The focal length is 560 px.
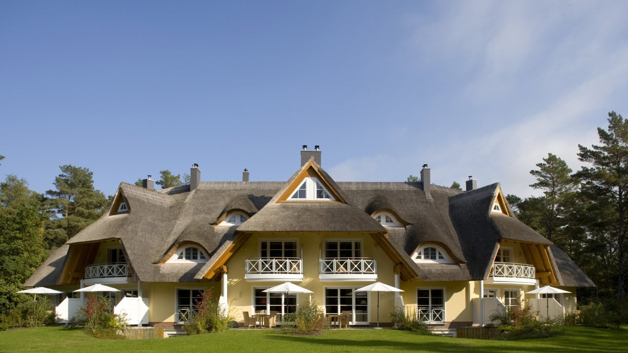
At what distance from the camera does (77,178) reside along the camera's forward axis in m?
50.2

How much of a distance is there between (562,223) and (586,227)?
65.5 inches

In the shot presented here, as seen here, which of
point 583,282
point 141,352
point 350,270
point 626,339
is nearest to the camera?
point 141,352

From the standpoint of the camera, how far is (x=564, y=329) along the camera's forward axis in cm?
2138

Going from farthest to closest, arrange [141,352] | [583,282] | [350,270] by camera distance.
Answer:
[583,282] > [350,270] > [141,352]

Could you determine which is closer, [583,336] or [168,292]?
[583,336]

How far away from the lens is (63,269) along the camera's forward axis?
26.5m

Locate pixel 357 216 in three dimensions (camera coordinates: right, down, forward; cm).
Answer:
(189, 176, 2439)

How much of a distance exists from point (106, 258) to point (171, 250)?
13.8 ft

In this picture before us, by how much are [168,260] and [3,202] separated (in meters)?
35.8

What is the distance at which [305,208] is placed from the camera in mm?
25069

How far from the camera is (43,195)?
162 feet

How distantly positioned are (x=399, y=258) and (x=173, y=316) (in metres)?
10.6

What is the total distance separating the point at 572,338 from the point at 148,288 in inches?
694

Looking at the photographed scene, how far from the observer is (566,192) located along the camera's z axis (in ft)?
136

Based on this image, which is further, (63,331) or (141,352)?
(63,331)

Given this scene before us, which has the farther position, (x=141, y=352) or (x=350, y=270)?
(x=350, y=270)

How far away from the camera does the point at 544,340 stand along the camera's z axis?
60.5 feet

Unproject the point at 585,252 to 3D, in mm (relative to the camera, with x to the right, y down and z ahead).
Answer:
(17994, 5044, 36837)

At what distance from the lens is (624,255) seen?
40.3 meters

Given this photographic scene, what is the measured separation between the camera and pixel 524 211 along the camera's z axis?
41786 millimetres

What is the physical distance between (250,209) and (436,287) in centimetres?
951

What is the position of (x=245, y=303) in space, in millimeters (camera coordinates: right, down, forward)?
(-3058, 5702, 24926)
